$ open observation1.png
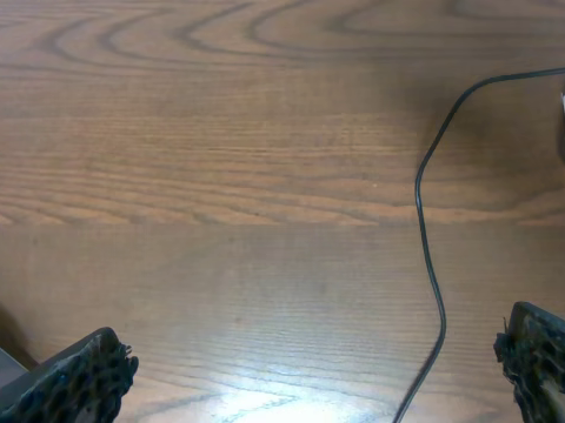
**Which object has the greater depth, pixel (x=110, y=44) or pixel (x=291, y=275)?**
Pixel (x=110, y=44).

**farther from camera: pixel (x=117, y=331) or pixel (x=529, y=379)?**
Pixel (x=117, y=331).

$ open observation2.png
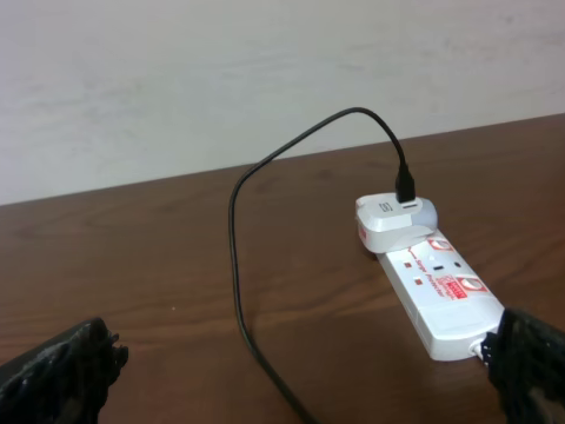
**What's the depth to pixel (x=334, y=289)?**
34.3 centimetres.

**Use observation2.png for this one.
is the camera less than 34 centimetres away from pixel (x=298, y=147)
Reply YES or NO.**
NO.

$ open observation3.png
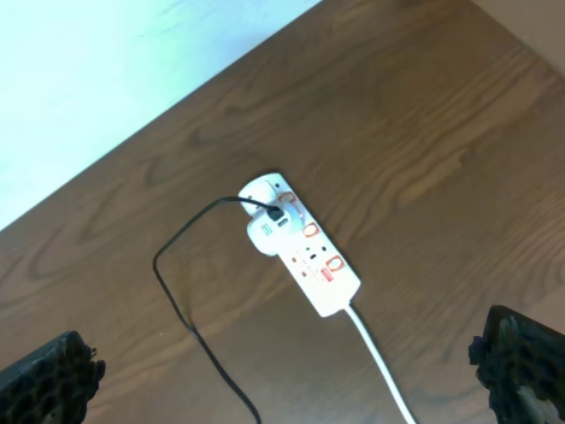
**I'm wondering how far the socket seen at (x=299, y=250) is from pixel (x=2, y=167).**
43.9 centimetres.

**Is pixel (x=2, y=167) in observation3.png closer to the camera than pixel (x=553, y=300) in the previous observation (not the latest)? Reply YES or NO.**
NO.

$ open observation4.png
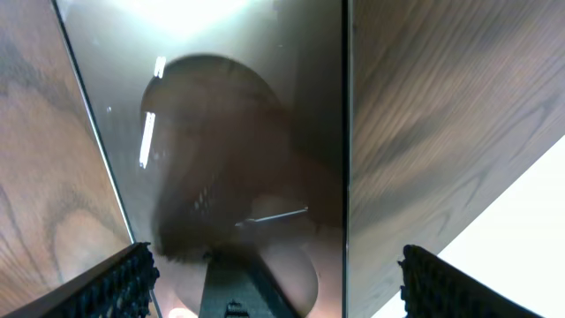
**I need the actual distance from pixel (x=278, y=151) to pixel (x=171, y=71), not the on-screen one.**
10.7 centimetres.

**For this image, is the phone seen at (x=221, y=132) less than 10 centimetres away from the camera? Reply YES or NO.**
NO.

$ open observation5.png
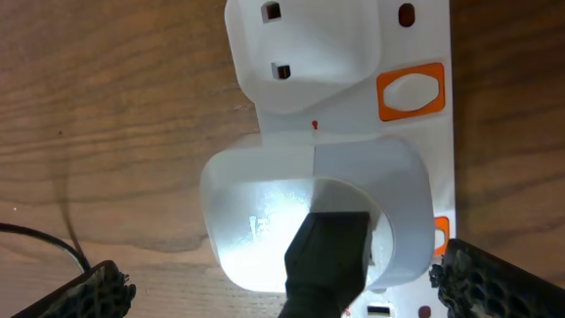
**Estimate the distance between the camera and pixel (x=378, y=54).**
9.5 centimetres.

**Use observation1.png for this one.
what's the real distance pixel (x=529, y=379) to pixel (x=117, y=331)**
43.9 centimetres.

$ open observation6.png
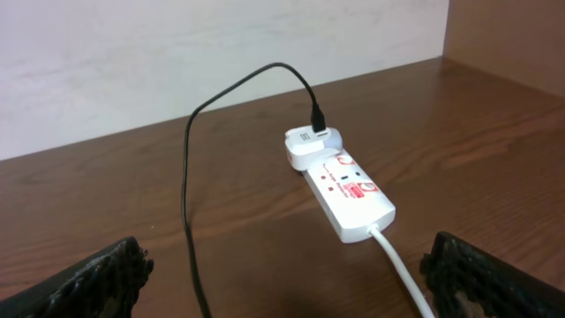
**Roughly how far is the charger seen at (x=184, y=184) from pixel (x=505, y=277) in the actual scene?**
39.1 centimetres.

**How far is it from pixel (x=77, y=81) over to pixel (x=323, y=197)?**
49.6 centimetres.

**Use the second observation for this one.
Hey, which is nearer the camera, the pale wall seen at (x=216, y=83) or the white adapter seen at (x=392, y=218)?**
The white adapter.

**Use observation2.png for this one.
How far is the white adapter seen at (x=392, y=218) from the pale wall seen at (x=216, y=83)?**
34.6 centimetres.

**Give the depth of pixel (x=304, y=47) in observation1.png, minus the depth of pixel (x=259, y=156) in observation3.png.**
-12.5 centimetres.

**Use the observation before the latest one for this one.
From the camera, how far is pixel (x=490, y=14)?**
10.8 centimetres.

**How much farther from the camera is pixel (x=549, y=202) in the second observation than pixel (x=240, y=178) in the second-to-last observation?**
33.7 centimetres.

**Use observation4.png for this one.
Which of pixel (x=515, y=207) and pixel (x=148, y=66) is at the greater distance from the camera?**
Pixel (x=515, y=207).

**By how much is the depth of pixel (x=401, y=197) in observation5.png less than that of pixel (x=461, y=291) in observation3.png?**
40.4 centimetres.

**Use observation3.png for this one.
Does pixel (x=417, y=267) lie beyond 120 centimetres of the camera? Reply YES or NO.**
NO.

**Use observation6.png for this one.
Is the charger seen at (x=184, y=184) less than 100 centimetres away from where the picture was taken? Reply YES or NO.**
YES.

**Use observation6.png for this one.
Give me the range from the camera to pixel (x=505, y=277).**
6.5 centimetres.

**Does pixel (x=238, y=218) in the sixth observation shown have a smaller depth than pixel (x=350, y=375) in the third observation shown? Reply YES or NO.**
YES.

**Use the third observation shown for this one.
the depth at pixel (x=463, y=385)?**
45.4 centimetres.

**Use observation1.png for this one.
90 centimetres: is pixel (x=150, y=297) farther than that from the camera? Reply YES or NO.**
NO.

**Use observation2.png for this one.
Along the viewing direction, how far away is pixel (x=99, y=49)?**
51.7 centimetres.

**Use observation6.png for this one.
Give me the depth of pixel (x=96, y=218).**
38.8 centimetres.

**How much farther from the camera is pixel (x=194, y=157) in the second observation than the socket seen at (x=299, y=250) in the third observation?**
9.8 centimetres.

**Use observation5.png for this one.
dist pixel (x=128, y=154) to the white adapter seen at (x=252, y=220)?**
11.1 centimetres.

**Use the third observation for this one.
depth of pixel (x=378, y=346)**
48.3 centimetres.

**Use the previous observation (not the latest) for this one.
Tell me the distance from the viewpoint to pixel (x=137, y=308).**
20.8 centimetres.

